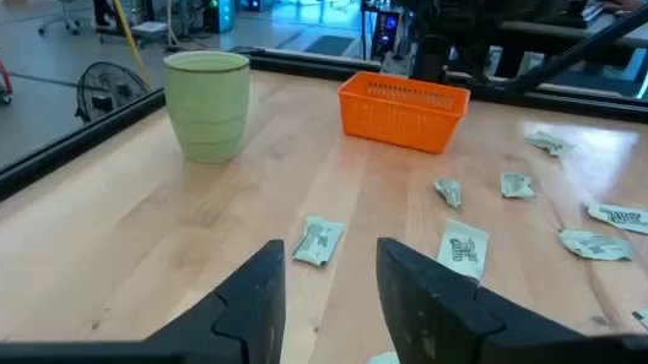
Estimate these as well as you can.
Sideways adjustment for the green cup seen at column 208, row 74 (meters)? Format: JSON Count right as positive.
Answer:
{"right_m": -0.088}
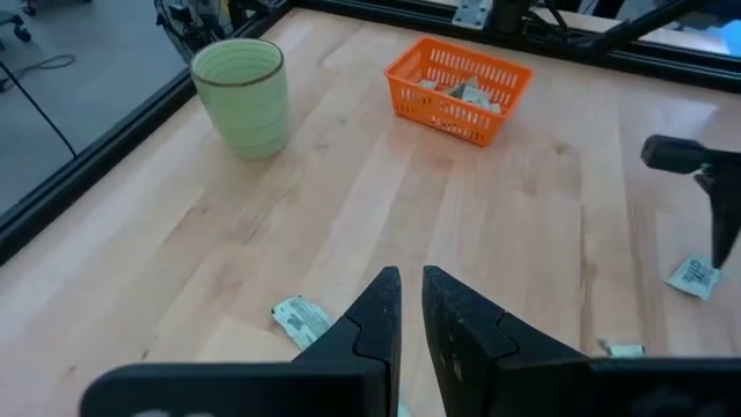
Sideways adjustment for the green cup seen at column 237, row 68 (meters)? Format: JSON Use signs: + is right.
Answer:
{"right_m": -0.150}
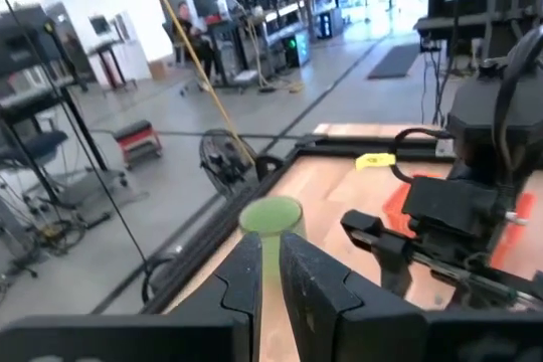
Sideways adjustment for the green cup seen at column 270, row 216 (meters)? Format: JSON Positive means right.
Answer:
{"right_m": 0.035}
